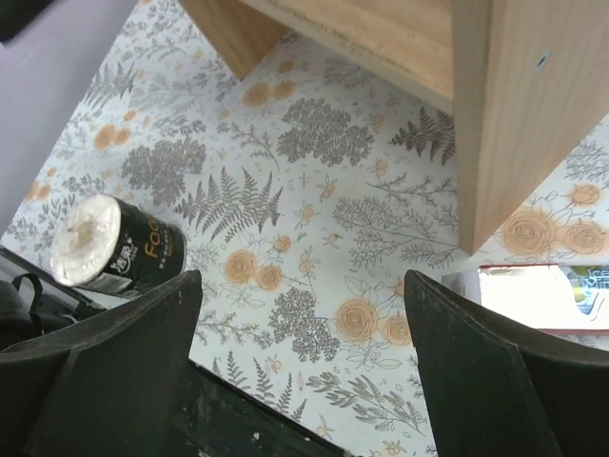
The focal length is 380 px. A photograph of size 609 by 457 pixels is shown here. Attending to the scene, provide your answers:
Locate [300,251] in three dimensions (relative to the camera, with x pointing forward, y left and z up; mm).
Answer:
(402, 5, -20)

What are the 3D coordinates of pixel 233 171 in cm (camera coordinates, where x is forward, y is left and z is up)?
(47.4, 9.0, 7.7)

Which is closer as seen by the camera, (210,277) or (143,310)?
(143,310)

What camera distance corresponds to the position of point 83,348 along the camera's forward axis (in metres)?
0.073

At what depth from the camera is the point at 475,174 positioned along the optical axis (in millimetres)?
199

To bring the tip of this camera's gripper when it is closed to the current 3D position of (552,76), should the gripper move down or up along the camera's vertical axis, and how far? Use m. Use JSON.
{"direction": "up", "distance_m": 0.093}

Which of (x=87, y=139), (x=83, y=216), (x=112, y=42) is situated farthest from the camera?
(x=112, y=42)

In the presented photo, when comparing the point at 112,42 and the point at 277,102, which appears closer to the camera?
the point at 277,102

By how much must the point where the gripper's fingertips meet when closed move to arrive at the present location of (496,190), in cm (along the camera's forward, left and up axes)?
(9.3, -12.6, 4.6)

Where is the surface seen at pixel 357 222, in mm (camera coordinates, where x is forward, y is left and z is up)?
(388, -54, 11)

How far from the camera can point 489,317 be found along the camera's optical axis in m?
0.094

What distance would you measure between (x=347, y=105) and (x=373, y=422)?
0.337 m

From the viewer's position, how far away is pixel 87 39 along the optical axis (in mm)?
683

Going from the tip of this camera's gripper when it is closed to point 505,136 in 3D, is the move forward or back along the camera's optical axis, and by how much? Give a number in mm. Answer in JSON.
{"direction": "forward", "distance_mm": 36}

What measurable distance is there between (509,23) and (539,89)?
0.239 ft

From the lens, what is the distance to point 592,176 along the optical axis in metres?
0.320

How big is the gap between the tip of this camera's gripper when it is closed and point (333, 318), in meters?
0.227

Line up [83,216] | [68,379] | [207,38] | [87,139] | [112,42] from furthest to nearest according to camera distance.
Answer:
[112,42] → [87,139] → [207,38] → [83,216] → [68,379]

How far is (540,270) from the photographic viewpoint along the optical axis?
0.277m

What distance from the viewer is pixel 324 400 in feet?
1.124

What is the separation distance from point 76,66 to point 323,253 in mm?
620

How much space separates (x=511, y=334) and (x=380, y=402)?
0.899 ft

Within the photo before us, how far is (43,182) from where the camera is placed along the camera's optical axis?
24.70 inches

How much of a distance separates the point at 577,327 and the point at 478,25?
23.7cm

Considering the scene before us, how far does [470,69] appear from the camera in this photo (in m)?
0.132

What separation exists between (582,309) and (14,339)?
20.09 inches

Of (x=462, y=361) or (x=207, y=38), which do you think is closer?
(x=462, y=361)
